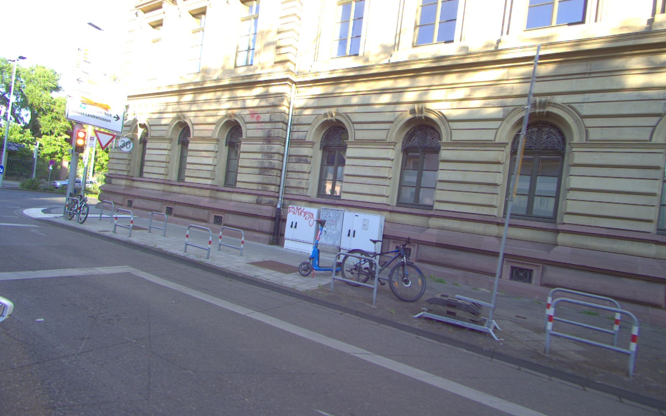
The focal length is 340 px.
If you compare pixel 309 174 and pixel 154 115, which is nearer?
pixel 309 174

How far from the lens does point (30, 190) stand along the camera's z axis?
24585 millimetres

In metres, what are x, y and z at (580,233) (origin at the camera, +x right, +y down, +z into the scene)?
(5.50, 0.35, 7.67)

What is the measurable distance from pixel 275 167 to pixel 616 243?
31.5 ft

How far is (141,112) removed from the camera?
1640 centimetres

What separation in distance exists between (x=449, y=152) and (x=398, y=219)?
7.68 ft

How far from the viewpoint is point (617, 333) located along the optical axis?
5938 millimetres

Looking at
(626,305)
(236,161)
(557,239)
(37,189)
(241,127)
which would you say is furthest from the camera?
(37,189)

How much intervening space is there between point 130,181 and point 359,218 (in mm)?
13091

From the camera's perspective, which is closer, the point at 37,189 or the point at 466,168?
the point at 466,168

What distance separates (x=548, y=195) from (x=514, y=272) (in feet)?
6.82

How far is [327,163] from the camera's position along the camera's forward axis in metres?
12.7

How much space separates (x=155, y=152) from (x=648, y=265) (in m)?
17.4

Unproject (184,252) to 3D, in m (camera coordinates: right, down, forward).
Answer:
(-3.76, 0.84, 8.57)

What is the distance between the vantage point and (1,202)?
16645mm

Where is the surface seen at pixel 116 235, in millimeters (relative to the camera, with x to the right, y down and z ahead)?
(-6331, 523, 9944)

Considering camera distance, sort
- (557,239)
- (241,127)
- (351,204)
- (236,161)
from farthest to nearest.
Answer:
(236,161)
(241,127)
(351,204)
(557,239)

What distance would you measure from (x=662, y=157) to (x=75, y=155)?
2564 inches

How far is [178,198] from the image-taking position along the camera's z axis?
14358 millimetres

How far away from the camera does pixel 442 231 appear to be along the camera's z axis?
9269mm

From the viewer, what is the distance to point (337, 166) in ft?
38.8

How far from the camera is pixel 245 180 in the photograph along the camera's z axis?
12.7 metres

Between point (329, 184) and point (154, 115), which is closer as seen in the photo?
point (329, 184)
